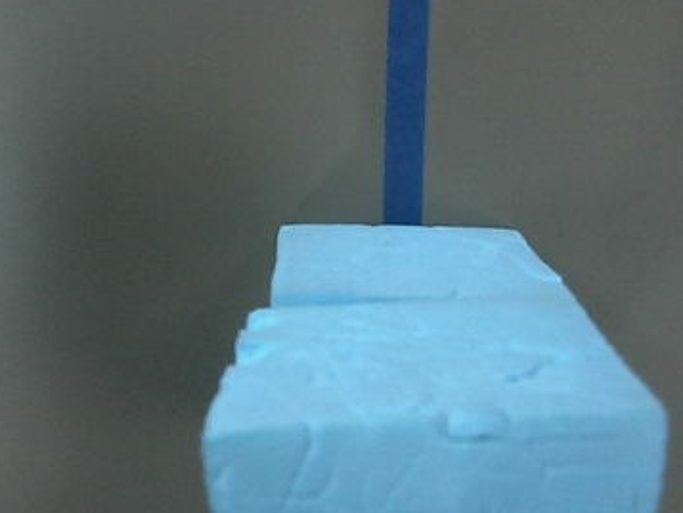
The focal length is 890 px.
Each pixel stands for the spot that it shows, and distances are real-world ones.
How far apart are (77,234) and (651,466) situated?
15.5 cm

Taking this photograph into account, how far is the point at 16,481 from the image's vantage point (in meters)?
0.245

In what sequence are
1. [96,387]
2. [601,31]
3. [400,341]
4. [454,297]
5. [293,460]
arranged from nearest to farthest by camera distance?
[293,460] → [400,341] → [454,297] → [601,31] → [96,387]

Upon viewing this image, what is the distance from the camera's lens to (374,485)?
124 millimetres

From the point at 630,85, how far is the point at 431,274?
0.075m

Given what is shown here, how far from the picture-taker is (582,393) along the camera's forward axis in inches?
5.12

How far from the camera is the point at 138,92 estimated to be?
0.714ft

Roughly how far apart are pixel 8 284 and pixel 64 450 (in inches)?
1.90

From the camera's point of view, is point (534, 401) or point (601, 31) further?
point (601, 31)

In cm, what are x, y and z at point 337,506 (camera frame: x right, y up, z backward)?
(-0.1, -3.5, -12.4)

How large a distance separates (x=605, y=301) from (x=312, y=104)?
0.304 feet

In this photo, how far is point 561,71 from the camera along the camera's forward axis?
217 millimetres

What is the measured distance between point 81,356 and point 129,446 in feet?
0.093

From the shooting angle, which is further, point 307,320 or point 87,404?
point 87,404

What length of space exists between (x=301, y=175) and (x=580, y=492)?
0.121 m

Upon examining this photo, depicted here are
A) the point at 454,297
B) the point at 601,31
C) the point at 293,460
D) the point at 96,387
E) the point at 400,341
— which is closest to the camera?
the point at 293,460

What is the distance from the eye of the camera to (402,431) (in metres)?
0.123

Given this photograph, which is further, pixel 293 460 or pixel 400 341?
pixel 400 341

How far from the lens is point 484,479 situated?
12.3 cm

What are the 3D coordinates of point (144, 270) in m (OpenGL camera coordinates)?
(-0.051, -0.004, -0.230)

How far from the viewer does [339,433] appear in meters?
0.124

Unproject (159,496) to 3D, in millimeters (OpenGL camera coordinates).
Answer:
(-50, -66, -247)

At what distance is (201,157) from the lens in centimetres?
22.2
